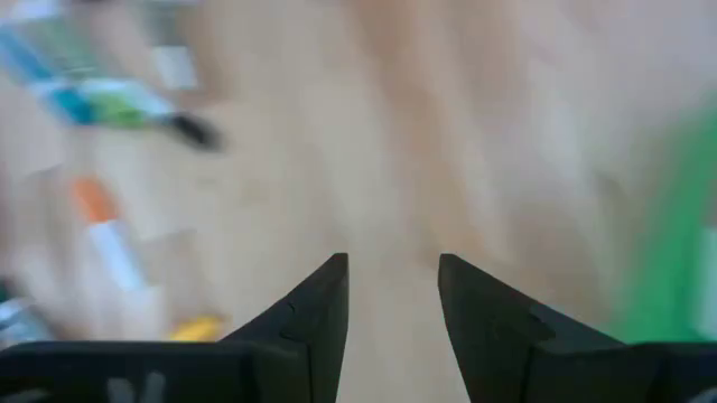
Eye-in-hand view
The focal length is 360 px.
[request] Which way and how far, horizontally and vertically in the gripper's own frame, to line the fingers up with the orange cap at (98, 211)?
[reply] left by 195 mm / down by 39 mm
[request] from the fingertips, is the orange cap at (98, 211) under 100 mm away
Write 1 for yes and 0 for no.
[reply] 0
